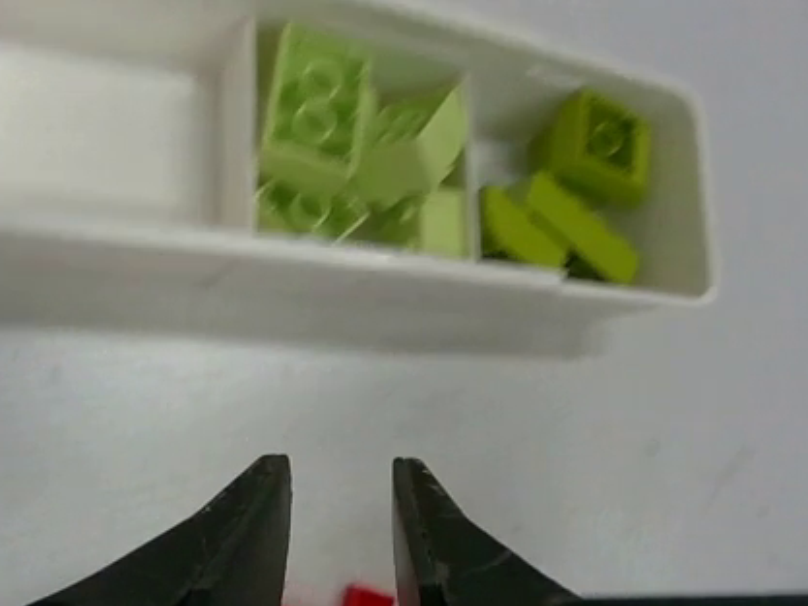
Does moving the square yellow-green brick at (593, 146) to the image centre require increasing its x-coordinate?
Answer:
no
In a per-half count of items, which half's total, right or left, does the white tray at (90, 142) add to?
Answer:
left
